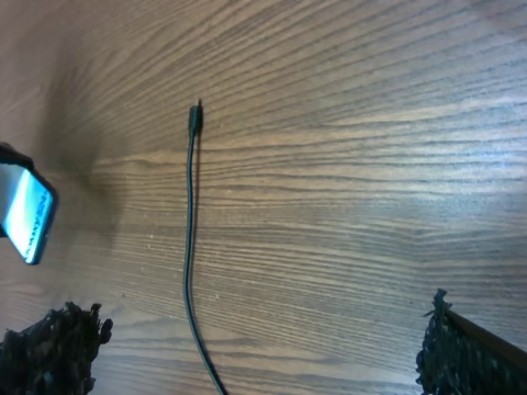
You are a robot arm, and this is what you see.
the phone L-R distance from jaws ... left by 0.236 m
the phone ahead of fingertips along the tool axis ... 0.237 m
